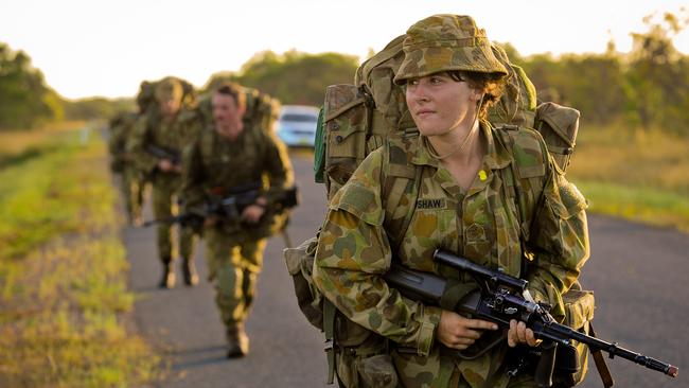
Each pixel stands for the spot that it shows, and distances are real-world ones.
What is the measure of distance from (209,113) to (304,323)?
1.88m

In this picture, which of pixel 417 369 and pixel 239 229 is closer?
pixel 417 369

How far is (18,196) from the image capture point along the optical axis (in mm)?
23234

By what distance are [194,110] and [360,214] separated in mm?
5756

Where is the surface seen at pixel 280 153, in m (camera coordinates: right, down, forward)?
(-0.50, -0.32, 8.33)

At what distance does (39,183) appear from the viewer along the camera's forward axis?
27.9 meters

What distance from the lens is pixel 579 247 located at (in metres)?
3.55

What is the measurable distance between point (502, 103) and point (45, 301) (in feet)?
22.4

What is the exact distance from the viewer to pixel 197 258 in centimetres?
1267

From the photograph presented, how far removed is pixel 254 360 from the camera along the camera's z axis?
24.0 feet

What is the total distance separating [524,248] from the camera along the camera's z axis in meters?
3.61

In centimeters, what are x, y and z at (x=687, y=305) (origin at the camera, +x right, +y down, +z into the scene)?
(272, 89, 839)

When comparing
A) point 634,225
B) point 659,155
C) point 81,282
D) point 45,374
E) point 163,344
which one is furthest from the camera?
point 659,155

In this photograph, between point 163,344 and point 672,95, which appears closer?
point 163,344

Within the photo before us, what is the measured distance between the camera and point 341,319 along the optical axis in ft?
11.9

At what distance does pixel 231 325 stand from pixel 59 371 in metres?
1.24

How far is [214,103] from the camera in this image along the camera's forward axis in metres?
7.88

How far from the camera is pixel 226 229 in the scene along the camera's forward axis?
26.2 ft

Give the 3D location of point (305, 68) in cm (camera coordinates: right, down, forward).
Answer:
(-247, -803, 6769)

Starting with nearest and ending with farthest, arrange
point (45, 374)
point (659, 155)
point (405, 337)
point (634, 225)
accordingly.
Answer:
point (405, 337) → point (45, 374) → point (634, 225) → point (659, 155)

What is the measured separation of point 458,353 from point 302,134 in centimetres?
2732

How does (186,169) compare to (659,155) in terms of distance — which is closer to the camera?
(186,169)

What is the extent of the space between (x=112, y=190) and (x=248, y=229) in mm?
16245
